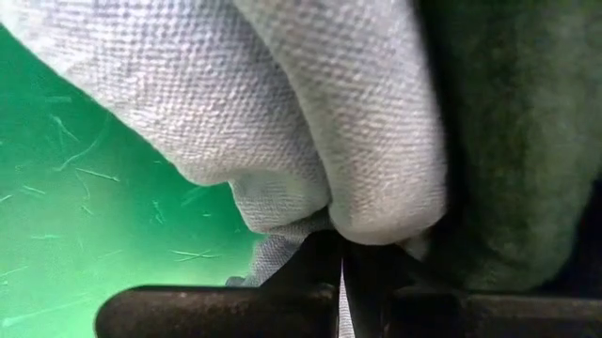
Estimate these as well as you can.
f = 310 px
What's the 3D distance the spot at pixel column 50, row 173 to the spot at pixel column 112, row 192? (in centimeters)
About 2.4 centimeters apart.
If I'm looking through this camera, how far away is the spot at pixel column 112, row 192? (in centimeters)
13.4 centimeters.
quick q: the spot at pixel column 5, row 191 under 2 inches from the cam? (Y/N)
N
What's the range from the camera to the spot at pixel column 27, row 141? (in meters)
Roughly 0.108 meters.
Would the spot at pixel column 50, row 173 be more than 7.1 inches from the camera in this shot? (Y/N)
N
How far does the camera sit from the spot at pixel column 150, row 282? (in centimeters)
Close to 15.9 centimeters.
